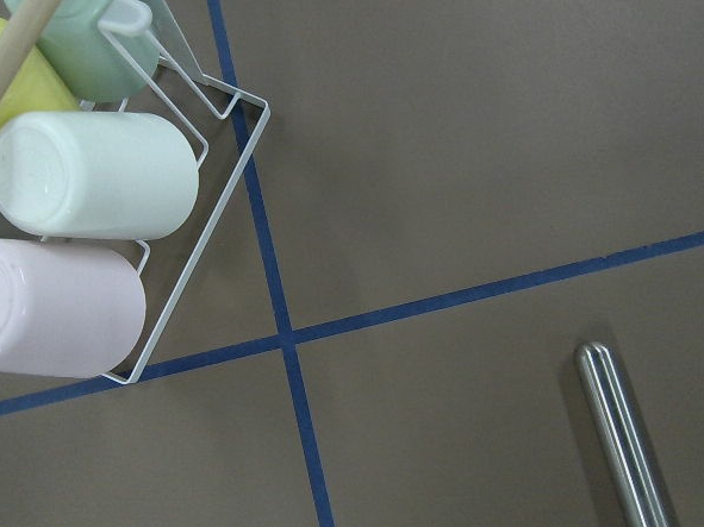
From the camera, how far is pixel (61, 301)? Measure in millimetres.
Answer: 253 mm.
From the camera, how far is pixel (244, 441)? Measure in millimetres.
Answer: 379 mm.
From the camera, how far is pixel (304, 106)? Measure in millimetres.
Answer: 421 mm.
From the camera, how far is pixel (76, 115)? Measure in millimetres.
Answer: 261 mm.
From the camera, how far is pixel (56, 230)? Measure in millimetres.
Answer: 256 mm.
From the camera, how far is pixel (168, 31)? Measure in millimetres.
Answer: 349 mm.
